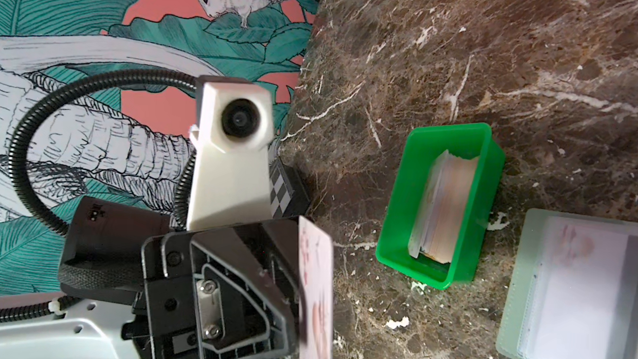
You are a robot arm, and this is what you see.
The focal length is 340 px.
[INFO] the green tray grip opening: 9.5 centimeters
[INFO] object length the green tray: 13.3 centimeters
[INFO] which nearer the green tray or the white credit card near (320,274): the white credit card
